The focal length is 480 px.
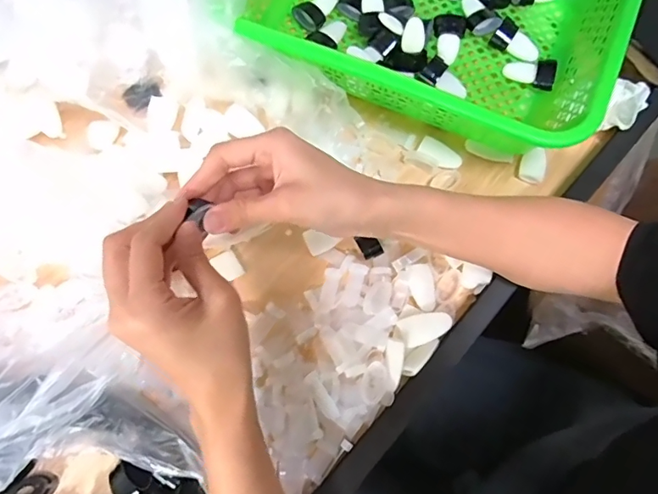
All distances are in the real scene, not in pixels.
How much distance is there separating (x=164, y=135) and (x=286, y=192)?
202 millimetres

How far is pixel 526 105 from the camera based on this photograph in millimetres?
480

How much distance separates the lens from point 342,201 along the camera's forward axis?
1.036 feet

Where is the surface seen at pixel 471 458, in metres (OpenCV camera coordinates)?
(0.131, 0.196, 0.443)

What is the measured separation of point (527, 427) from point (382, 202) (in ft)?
0.901

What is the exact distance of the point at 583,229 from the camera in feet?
1.172

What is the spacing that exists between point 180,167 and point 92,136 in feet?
0.321

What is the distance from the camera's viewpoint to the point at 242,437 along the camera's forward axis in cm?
28.8

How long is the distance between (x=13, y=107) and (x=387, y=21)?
1.165ft

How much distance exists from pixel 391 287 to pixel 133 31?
1.081ft

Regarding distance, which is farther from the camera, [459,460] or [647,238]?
[459,460]

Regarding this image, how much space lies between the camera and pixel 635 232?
36.7 cm

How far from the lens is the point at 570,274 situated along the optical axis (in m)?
0.373

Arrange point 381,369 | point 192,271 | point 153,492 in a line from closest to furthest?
point 192,271 < point 153,492 < point 381,369

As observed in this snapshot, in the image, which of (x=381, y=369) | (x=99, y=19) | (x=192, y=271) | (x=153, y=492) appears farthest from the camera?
(x=99, y=19)

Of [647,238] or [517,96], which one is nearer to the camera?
[647,238]

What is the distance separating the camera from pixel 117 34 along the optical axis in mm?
439

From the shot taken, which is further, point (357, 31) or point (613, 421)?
point (357, 31)

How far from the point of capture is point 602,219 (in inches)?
14.40

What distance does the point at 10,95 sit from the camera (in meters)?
0.430

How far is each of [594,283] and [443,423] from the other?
18.9cm

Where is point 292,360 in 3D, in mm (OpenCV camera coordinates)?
(-30, 93, 394)

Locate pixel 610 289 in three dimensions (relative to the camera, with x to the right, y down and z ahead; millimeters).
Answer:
(222, 34, 377)
